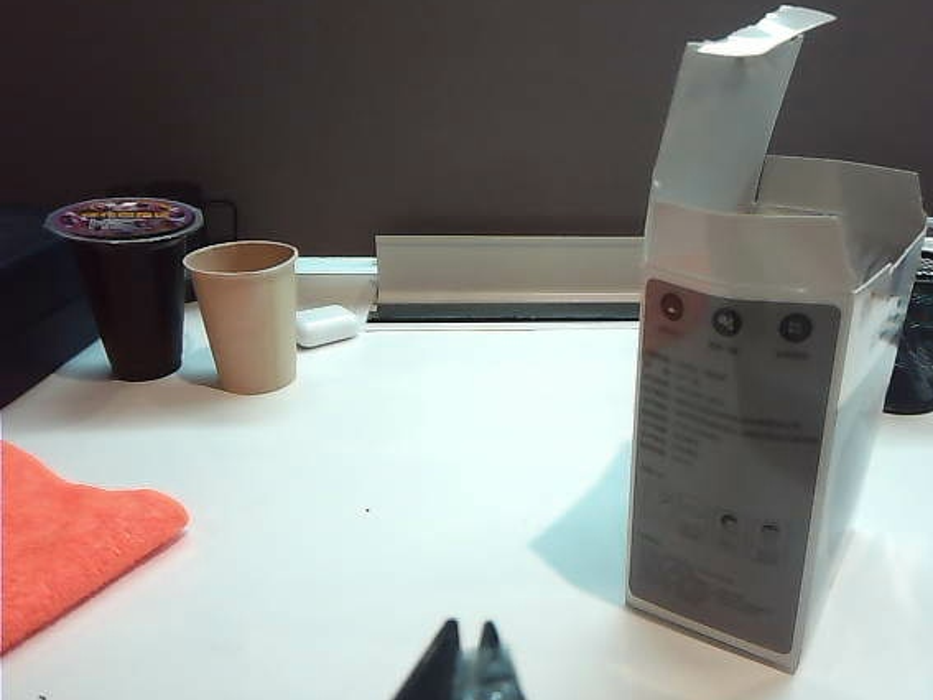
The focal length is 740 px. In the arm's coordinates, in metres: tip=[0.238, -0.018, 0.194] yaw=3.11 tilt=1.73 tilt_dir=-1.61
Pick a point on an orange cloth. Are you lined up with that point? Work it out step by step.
Orange cloth: at (74, 537)
Where the gripper would land if lowered straight down: below the picture
Offset right in the picture ≈ -0.220 m
Offset up in the picture ≈ 0.235 m
Picture right, in the arm's axes = (cos(yaw), sin(yaw)) = (cos(3.11), sin(3.11)) = (-1.000, 0.032)
Picture up, in the arm's axes = (-sin(yaw), cos(yaw)) = (-0.032, -1.000)
Move = offset right · picture right + offset up · picture up = -0.220 · (-1.000, 0.032) + 0.235 · (-0.032, -1.000) = (0.212, -0.242) m
Target = tip + move = (0.238, -0.018) + (0.212, -0.242) = (0.450, -0.260) m
Distance to move = √(0.212² + (-0.242)²) = 0.322 m
Lined up (within 0.02 m)? 0.322 ≥ 0.02, so no
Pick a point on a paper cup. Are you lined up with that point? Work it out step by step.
Paper cup: at (242, 280)
Where the gripper would land if lowered straight down: below the picture
Offset right in the picture ≈ -0.187 m
Offset up in the picture ≈ 0.397 m
Picture right, in the arm's axes = (cos(yaw), sin(yaw)) = (cos(3.11), sin(3.11)) = (-1.000, 0.032)
Picture up, in the arm's axes = (-sin(yaw), cos(yaw)) = (-0.032, -1.000)
Move = offset right · picture right + offset up · picture up = -0.187 · (-1.000, 0.032) + 0.397 · (-0.032, -1.000) = (0.174, -0.403) m
Target = tip + move = (0.238, -0.018) + (0.174, -0.403) = (0.412, -0.421) m
Distance to move = √(0.174² + (-0.403)²) = 0.439 m
Lined up (within 0.02 m)? 0.439 ≥ 0.02, so no
